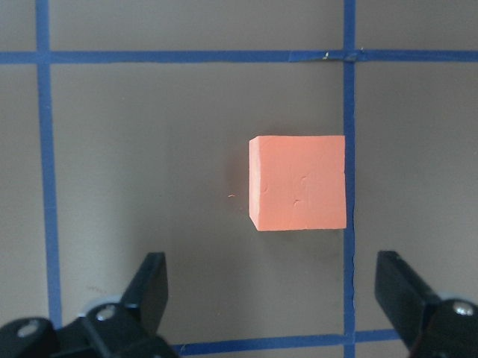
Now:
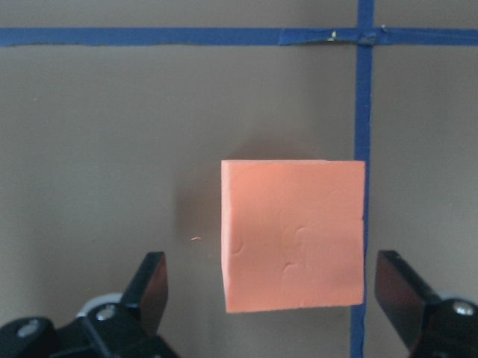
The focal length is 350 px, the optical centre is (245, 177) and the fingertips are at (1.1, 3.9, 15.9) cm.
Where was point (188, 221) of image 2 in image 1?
[226, 183]
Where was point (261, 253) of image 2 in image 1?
[280, 192]
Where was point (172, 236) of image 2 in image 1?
[215, 194]
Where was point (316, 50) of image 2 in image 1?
[314, 65]
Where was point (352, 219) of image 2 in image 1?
[336, 172]
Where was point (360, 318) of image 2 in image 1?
[351, 257]
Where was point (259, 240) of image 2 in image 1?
[278, 184]
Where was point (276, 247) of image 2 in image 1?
[289, 189]
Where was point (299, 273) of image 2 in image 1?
[303, 206]
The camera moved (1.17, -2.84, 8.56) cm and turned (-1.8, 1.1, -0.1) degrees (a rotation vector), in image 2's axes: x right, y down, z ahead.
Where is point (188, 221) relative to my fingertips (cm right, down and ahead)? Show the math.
In image 1: (226, 183)
Lens distortion: small
With the camera's turn undone = (226, 183) rotated by (1.8, -1.1, 0.1) degrees = (219, 172)
Parallax in y = 172 − 221 = -49 px
Pixels from centre = 172 − 177 = -5 px
Depth = (focal length × move down − pixels from centre × move ahead) / parallax = (350 × (-2.84) − (-5) × 8.56) / (-49) = (-994 − (-42.8)) / (-49) = -951.2 / (-49) = 19.4 cm
Right of the camera = (x − centre x) × depth / focal length = (188 − 245) × 19.4 / 350 = -3.2 cm
Down from the camera = (y − centre y) × depth / focal length = (221 − 177) × 19.4 / 350 = 2.4 cm
Offset = (right, down, depth) − fingertips = (-3.2, 2.4, 19.4) − (1.1, 3.9, 15.9) = (-4.3, -1.5, 3.5) cm
Is that point where the fingertips would close? no
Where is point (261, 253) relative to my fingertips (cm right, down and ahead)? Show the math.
In image 1: (280, 192)
Lens distortion: small
With the camera's turn undone = (280, 192) rotated by (1.8, -1.1, 0.1) degrees = (273, 181)
Parallax in y = 181 − 253 = -72 px
Pixels from centre = 181 − 177 = 4 px
Depth = (focal length × move down − pixels from centre × move ahead) / parallax = (350 × (-2.84) − 4 × 8.56) / (-72) = (-994 − 34.24) / (-72) = -1028.24 / (-72) = 14.3 cm
Right of the camera = (x − centre x) × depth / focal length = (261 − 245) × 14.3 / 350 = 0.7 cm
Down from the camera = (y − centre y) × depth / focal length = (253 − 177) × 14.3 / 350 = 3.1 cm
Offset = (right, down, depth) − fingertips = (0.7, 3.1, 14.3) − (1.1, 3.9, 15.9) = (-0.4, -0.8, -1.6) cm
Is that point where the fingertips would close? maybe
